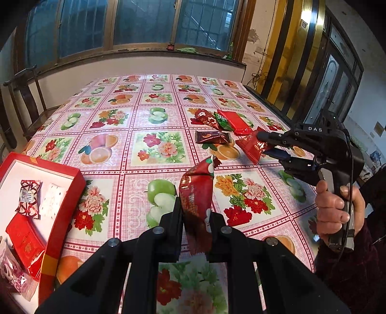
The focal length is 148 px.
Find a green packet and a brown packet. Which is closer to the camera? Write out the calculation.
Green packet: at (223, 121), depth ≈ 32.9 cm
Brown packet: at (212, 137), depth ≈ 29.2 cm
Depths: 29.2 < 32.9
Closer: brown packet
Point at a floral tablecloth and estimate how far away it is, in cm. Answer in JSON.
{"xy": [156, 145], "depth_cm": 26.3}
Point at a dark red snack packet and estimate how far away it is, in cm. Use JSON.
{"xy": [196, 208], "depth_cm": 8.5}
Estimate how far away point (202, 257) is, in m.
0.138
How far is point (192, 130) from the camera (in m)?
0.315
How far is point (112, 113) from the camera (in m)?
0.328
